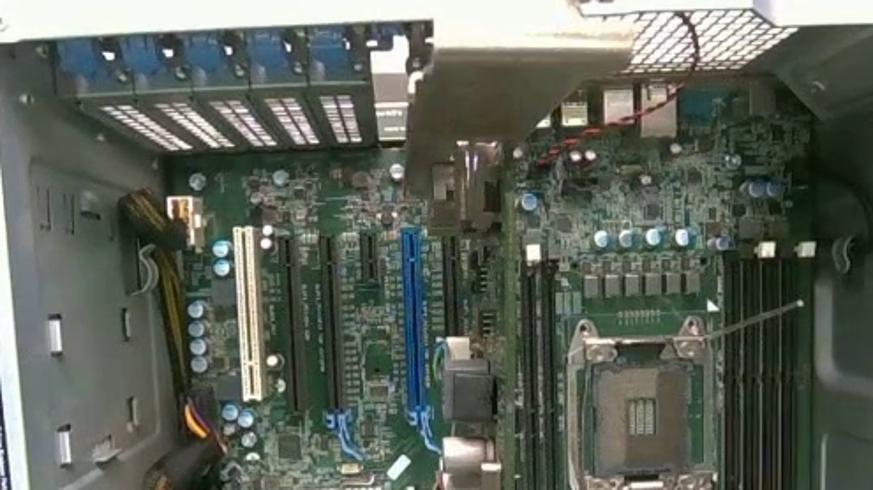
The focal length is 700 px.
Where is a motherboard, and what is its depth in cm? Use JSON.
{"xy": [637, 242], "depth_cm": 35.5}
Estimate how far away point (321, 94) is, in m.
0.253
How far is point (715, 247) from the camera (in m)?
0.354
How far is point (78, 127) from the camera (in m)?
0.258
